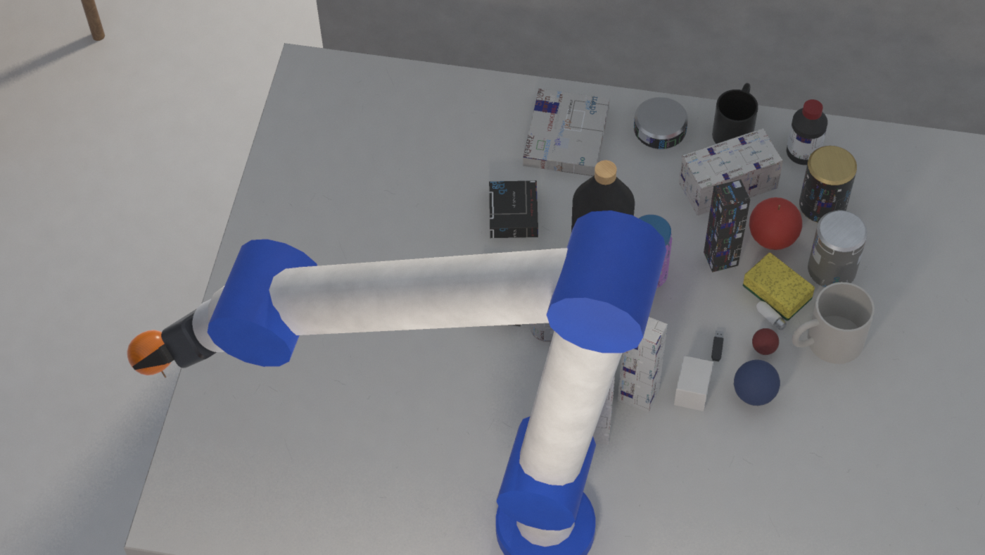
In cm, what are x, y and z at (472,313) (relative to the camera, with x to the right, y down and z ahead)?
(-2.2, 4.0, 195.6)

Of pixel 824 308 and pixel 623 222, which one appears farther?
pixel 824 308

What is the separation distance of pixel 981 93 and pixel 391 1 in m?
1.048

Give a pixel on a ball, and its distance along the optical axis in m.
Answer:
(756, 382), 2.528 m

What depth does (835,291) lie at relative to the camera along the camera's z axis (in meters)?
2.598

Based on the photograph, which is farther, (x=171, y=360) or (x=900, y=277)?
(x=900, y=277)

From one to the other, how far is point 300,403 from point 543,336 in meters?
0.371

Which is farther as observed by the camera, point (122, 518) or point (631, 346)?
point (122, 518)

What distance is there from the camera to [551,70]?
3242mm

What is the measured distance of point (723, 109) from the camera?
2.832 m

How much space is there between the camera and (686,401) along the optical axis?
100.85 inches

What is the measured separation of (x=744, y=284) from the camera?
2.681 meters

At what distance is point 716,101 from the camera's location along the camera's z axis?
2.885 metres

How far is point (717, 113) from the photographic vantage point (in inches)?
109.65

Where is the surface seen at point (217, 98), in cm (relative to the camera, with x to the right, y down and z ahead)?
(-58.9, -38.2, 380.1)

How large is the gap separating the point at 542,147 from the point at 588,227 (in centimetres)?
92.3

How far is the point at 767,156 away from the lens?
273.1 cm

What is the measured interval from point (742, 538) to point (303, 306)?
0.774 metres
